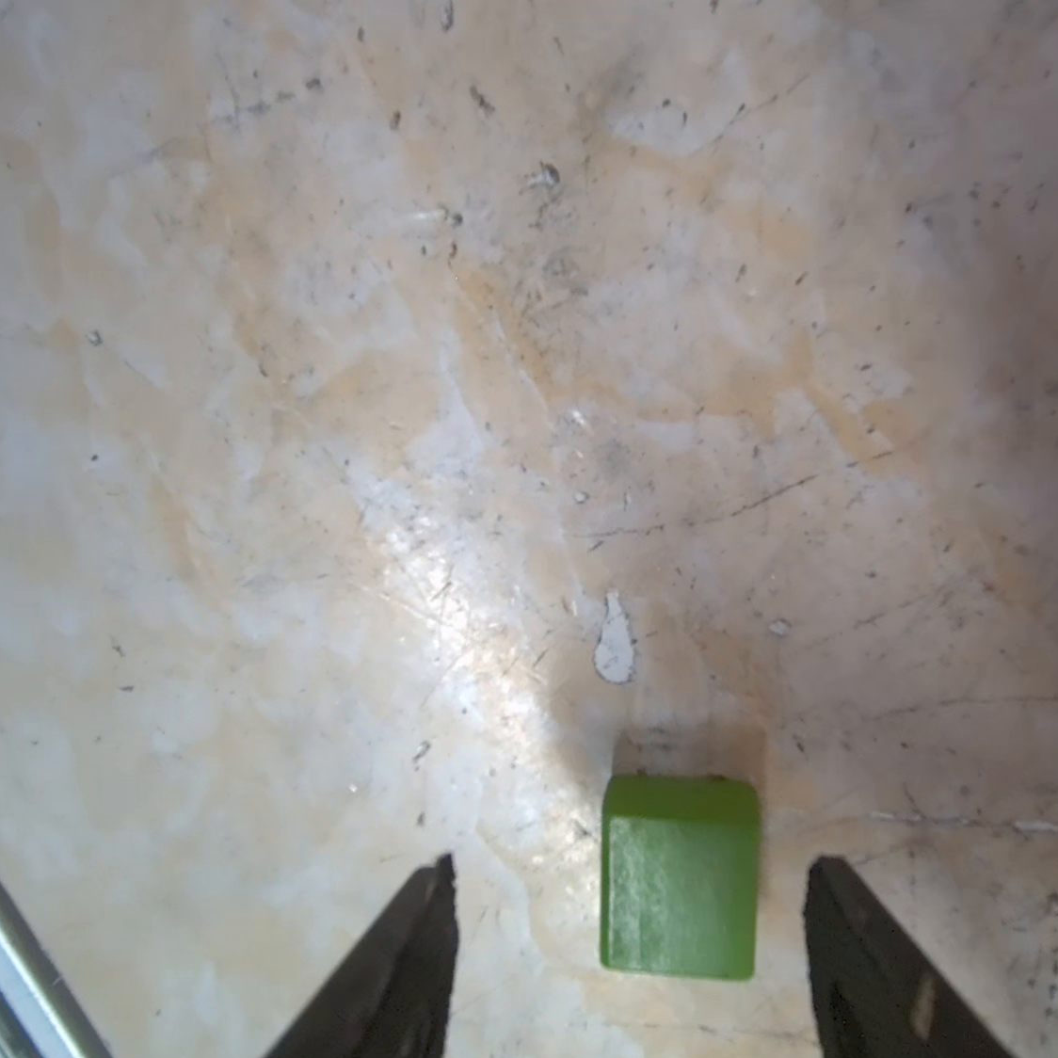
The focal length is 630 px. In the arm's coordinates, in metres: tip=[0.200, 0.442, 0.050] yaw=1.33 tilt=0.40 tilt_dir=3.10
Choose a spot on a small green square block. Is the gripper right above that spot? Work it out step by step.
Small green square block: pixel (682, 829)
Going straight down, the gripper lands at: (632, 835)
Error right in the image ≈ 0.009 m
Error up in the image ≈ 0.002 m
Image right, in the arm's axes = (cos(yaw), sin(yaw)) = (cos(1.33), sin(1.33)) = (0.238, 0.971)
Image up, in the arm's axes = (-sin(yaw), cos(yaw)) = (-0.971, 0.238)
Move = error right * image right + error up * image up = 0.009 * (0.238, 0.971) + 0.002 * (-0.971, 0.238) = (0.000, 0.009) m
Goal = tip + move = (0.200, 0.442) + (0.000, 0.009) = (0.200, 0.451) m
Distance to move = sqrt(0.000^2 + 0.009^2) = 0.009 m
Lined up (within 0.02 m)? 0.009 < 0.02, so yes
